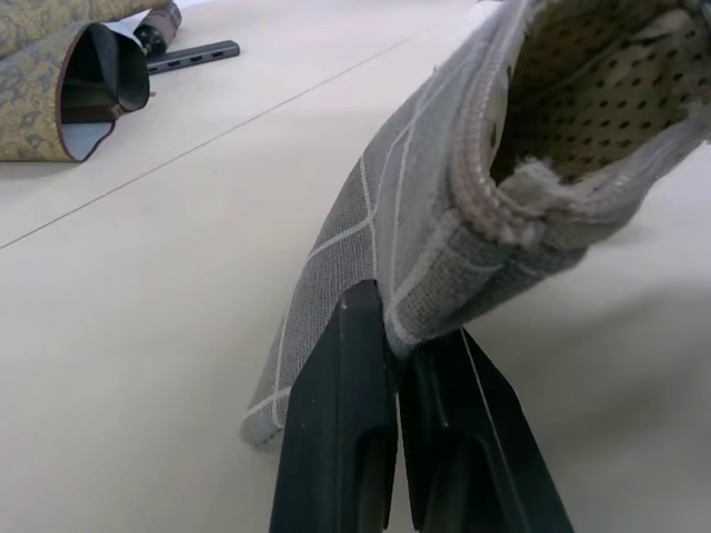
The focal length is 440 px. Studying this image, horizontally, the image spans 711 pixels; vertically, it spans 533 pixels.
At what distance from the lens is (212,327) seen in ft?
0.543

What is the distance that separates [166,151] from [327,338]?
10.27 inches

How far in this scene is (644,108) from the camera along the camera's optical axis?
79 mm

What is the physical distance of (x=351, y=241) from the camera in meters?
0.110

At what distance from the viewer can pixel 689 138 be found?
6.6 centimetres

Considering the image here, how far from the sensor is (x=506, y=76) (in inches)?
2.41

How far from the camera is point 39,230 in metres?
0.231

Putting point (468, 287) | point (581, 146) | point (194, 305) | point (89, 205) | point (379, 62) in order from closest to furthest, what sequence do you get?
point (468, 287)
point (581, 146)
point (194, 305)
point (89, 205)
point (379, 62)

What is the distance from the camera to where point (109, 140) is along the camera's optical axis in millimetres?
300

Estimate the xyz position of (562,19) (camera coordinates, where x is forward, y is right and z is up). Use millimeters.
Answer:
(72, 35, 42)

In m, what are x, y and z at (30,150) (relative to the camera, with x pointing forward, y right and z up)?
(0.274, -0.205, 0.075)

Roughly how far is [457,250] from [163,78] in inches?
16.11

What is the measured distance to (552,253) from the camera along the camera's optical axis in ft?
0.183

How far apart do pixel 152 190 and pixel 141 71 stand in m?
0.135

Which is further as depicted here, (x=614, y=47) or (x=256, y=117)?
(x=256, y=117)

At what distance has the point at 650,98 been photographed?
0.077 m

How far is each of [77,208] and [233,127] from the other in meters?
0.113

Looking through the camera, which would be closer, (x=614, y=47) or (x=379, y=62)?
(x=614, y=47)

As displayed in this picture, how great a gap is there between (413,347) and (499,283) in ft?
0.056

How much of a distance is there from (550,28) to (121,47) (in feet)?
1.107

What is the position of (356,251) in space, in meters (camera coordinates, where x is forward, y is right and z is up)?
(0.107, 0.000, 0.004)

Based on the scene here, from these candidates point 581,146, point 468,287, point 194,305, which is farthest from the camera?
point 194,305

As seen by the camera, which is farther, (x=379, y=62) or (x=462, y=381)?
(x=379, y=62)
